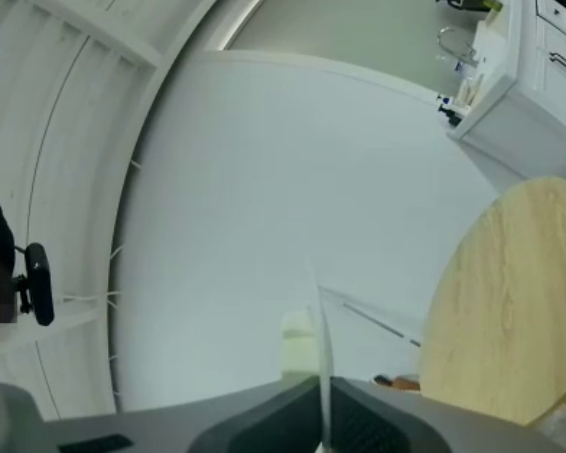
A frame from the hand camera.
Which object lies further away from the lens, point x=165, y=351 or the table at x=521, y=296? point x=165, y=351
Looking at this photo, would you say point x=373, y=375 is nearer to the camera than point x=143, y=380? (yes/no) yes
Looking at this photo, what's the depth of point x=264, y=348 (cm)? 105.4
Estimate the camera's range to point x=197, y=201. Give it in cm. 124.7
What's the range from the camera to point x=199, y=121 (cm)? 129.5
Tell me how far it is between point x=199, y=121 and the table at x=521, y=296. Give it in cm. 156.7
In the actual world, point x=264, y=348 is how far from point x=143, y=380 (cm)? 116.4
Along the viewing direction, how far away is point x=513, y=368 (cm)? 15.0
